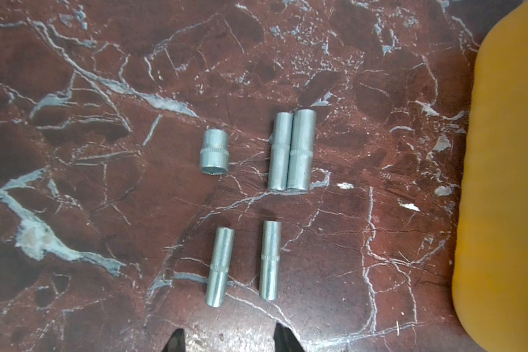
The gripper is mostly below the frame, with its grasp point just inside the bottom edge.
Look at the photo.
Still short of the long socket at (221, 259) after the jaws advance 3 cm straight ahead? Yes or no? Yes.
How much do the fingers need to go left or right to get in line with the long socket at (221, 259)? 0.6 cm to the left.
